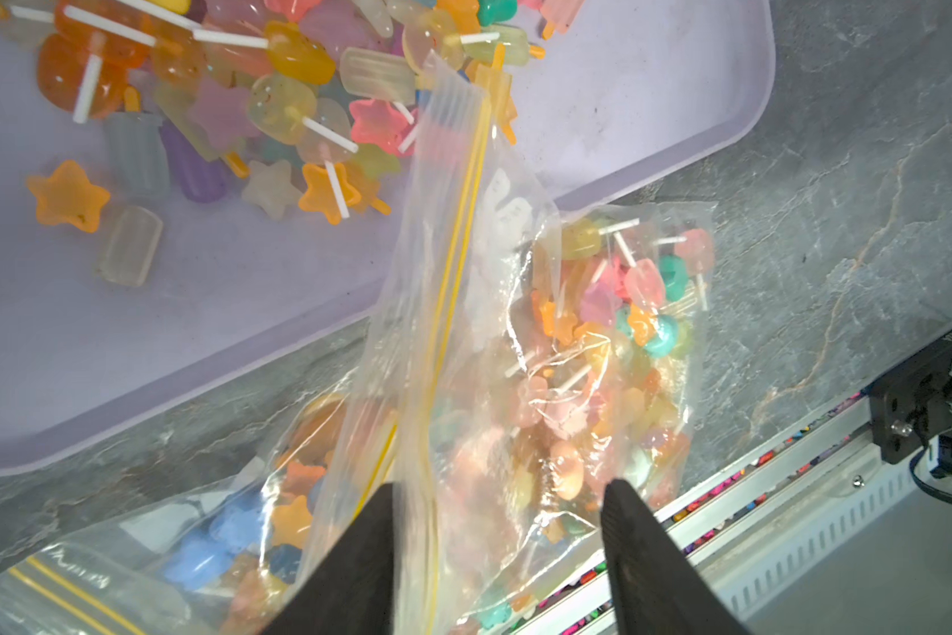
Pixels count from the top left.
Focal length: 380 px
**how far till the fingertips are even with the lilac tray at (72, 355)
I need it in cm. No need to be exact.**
Approximately 5 centimeters.

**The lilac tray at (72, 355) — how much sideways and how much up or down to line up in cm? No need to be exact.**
16 centimeters left, then 0 centimeters up.

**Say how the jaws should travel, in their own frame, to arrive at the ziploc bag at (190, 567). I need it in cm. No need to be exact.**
13 centimeters left, then 8 centimeters down, then 3 centimeters forward.

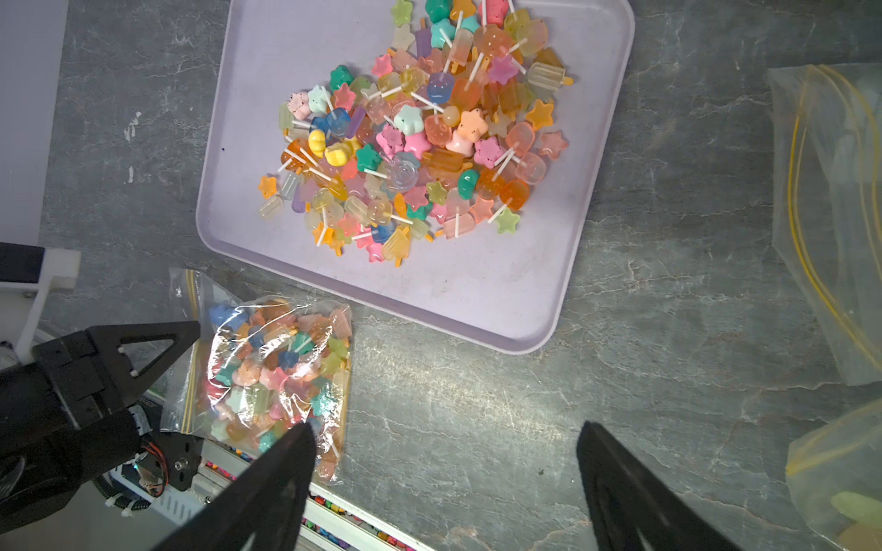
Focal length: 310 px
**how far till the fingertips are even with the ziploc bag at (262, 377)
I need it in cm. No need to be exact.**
Approximately 18 centimeters.

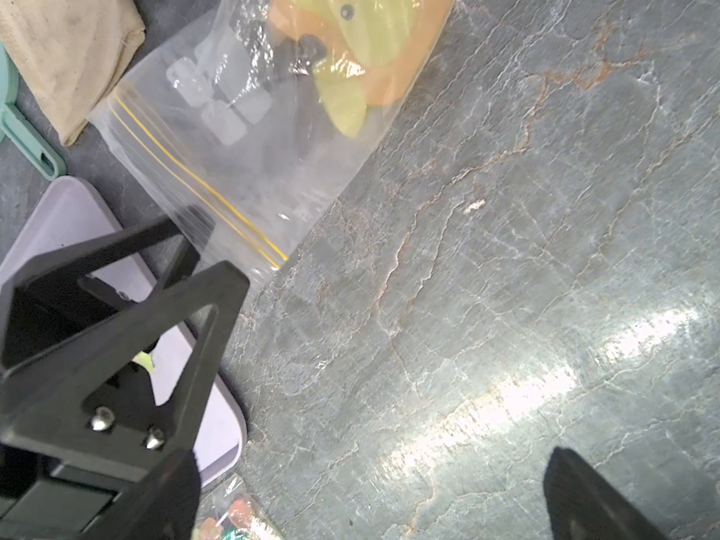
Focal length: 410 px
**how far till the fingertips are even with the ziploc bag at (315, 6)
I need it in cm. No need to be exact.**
Approximately 20 centimeters.

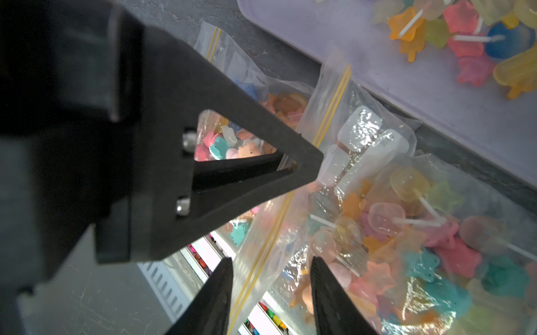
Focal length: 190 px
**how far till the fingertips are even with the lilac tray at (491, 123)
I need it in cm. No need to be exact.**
Approximately 6 centimeters.

